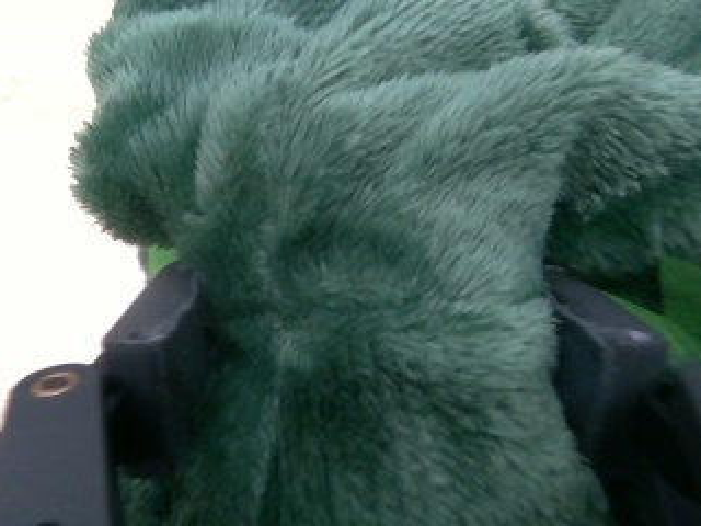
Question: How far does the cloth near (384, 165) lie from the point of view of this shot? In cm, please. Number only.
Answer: 8.1

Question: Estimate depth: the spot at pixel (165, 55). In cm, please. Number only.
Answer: 8.8

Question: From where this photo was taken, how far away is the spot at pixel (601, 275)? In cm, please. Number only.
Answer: 9.1

